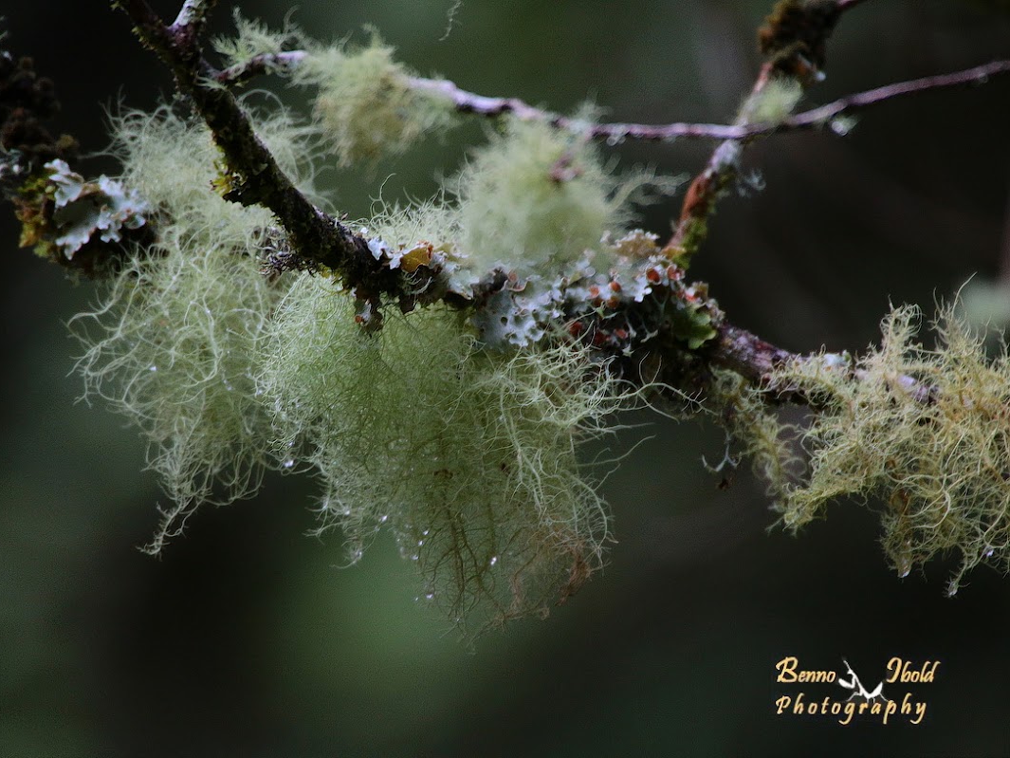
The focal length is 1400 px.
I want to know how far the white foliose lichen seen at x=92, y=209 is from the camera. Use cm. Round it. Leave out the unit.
23
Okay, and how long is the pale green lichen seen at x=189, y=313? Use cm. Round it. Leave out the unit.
7
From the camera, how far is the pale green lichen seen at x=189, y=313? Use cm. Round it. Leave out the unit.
23
